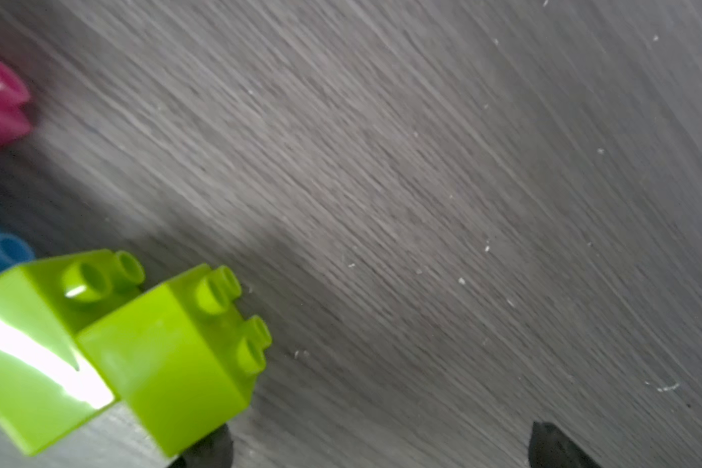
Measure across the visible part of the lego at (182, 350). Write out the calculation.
Actual size ≈ 3.1 cm
Opposite edges: (144, 293), (228, 419)
Size in pixels = √((228 - 144)² + (419 - 293)²) = 151 px
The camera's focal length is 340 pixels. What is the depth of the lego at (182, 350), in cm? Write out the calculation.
Depth = focal length × actual size / size in pixels = 340 × 3.1 / 151 = 7.0 cm
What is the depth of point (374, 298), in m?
0.111
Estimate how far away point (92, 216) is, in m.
0.092
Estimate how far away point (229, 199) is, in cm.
9.9
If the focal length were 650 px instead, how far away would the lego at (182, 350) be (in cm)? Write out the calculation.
Depth = focal length × actual size / size in pixels = 650 × 3.1 / 151 = 13.3 cm
